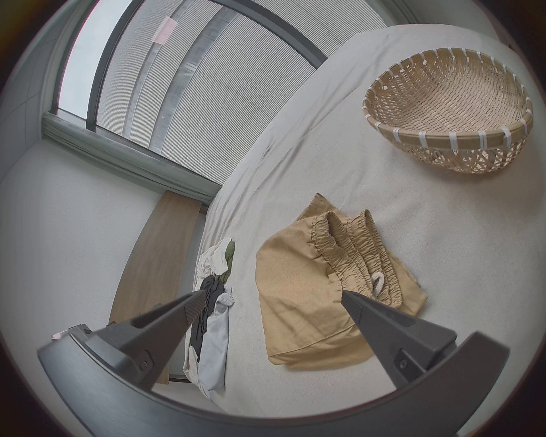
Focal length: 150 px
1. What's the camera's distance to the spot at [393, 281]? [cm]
About 12.5cm.
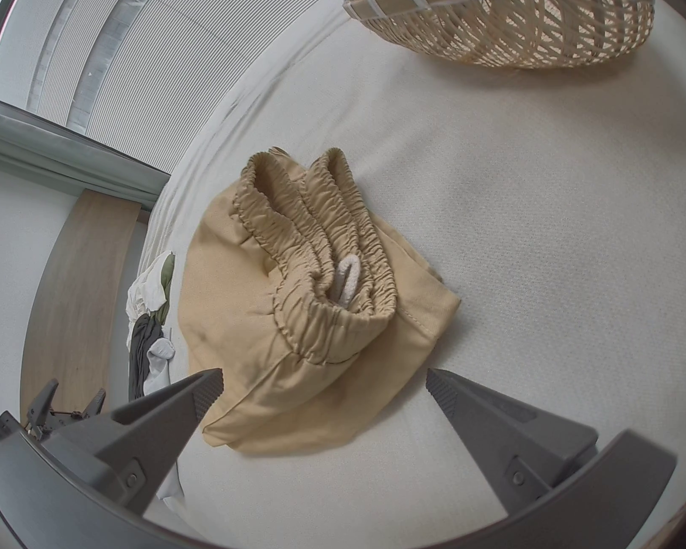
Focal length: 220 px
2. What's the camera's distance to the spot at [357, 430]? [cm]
About 11.7cm.
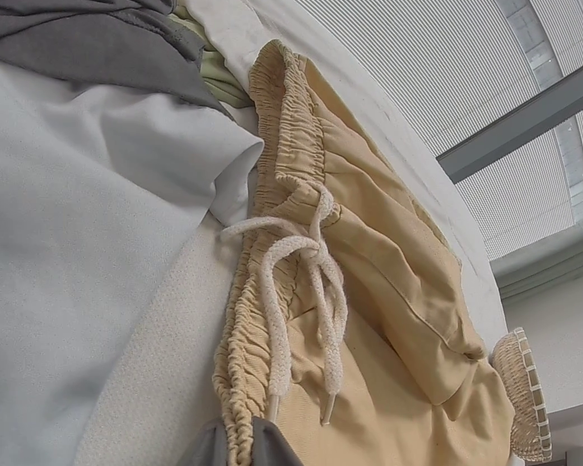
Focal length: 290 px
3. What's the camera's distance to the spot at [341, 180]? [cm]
About 16.9cm.
